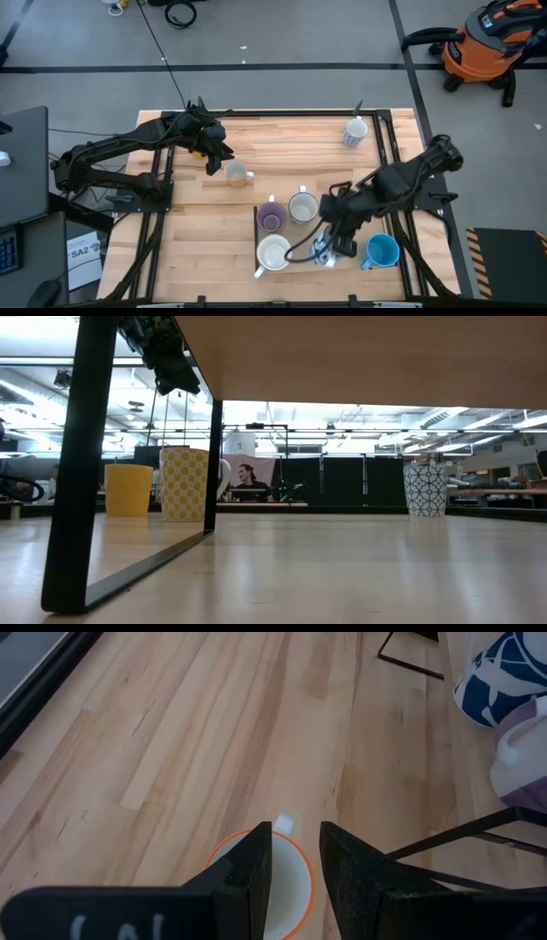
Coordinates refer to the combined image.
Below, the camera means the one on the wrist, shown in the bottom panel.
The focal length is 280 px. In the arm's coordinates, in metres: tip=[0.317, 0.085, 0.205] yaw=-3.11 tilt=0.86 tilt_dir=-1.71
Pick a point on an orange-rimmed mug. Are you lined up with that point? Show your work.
Orange-rimmed mug: at (286, 881)
Spot straight below the gripper: (247, 901)
Error right in the image ≈ 0.021 m
Error up in the image ≈ 0.004 m
Image right, in the arm's axes = (cos(yaw), sin(yaw)) = (cos(-3.11), sin(-3.11)) = (-1.000, -0.032)
Image up, in the arm's axes = (-sin(yaw), cos(yaw)) = (0.032, -1.000)
Move = error right * image right + error up * image up = 0.021 * (-1.000, -0.032) + 0.004 * (0.032, -1.000) = (-0.021, -0.005) m
Target = tip + move = (0.317, 0.085) + (-0.021, -0.005) = (0.296, 0.080) m
Distance to move = sqrt((-0.021)^2 + (-0.005)^2) = 0.022 m
Lined up (within 0.02 m)? 0.022 >= 0.02, so no
